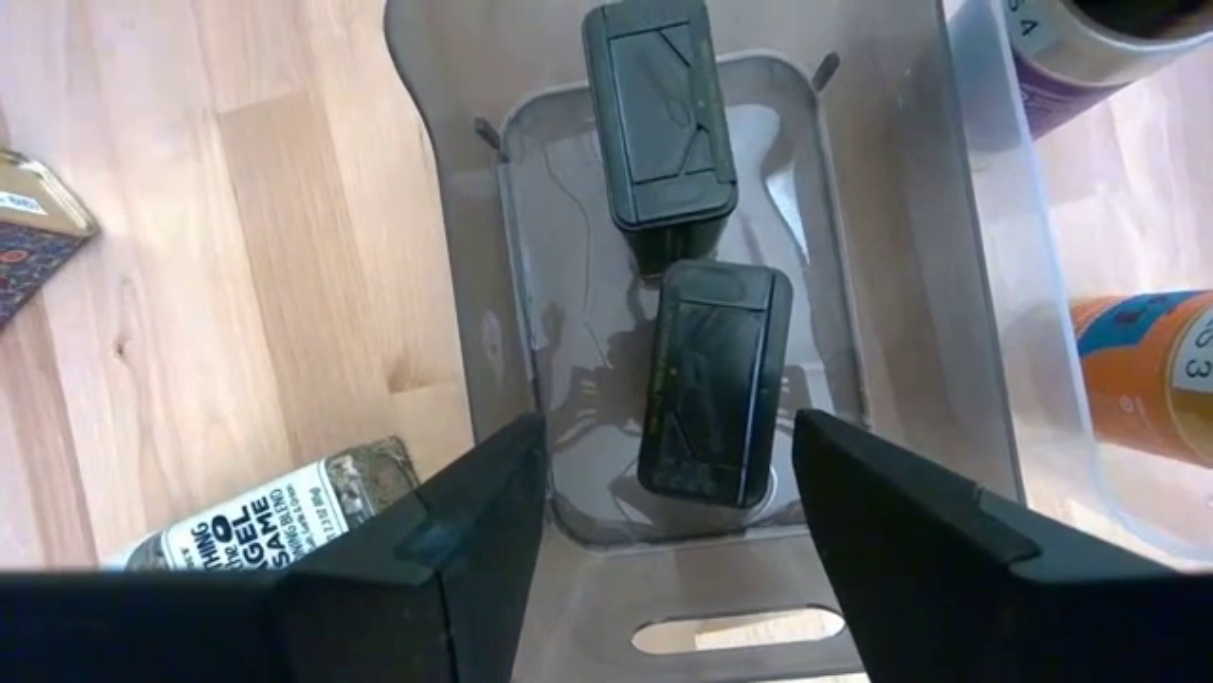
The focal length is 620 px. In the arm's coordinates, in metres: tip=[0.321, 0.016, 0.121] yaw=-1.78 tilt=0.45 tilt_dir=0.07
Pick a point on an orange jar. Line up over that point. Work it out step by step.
Orange jar: at (1157, 361)
Where the gripper would land: (667, 434)
Offset right in the image: about 0.121 m
Offset up in the image: about 0.018 m
Image right, in the arm's axes = (cos(yaw), sin(yaw)) = (cos(-1.78), sin(-1.78)) = (-0.208, -0.978)
Image up, in the arm's axes = (-sin(yaw), cos(yaw)) = (0.978, -0.208)
Move = offset right * image right + offset up * image up = 0.121 * (-0.208, -0.978) + 0.018 * (0.978, -0.208) = (-0.008, -0.122) m
New position = tip + move = (0.321, 0.016) + (-0.008, -0.122) = (0.313, -0.106) m
Length of the move = sqrt((-0.008)^2 + (-0.122)^2) = 0.122 m
Already lined up (within 0.02 m)? 0.122 >= 0.02, so no
